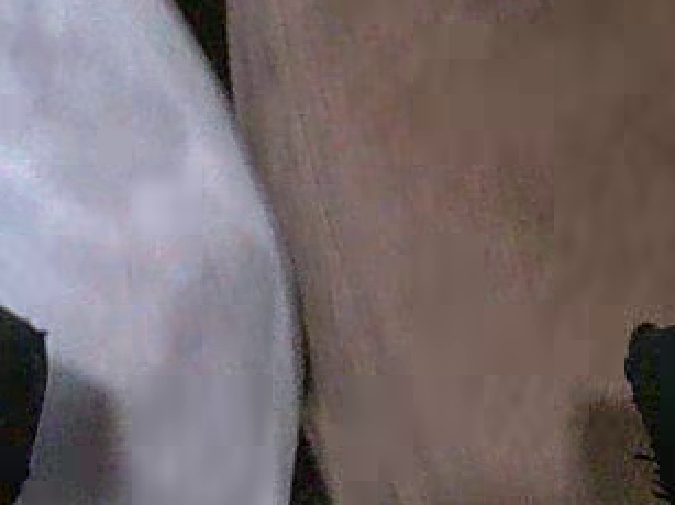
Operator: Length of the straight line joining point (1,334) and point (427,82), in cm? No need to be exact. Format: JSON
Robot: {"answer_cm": 11}
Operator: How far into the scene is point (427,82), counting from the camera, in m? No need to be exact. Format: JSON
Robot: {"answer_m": 0.17}
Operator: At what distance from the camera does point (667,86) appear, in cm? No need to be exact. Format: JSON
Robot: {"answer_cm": 15}
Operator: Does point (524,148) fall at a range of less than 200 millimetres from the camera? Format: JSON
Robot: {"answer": true}
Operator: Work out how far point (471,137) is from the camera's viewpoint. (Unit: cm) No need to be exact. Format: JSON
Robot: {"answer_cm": 16}
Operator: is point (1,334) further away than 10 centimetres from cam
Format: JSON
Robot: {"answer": false}
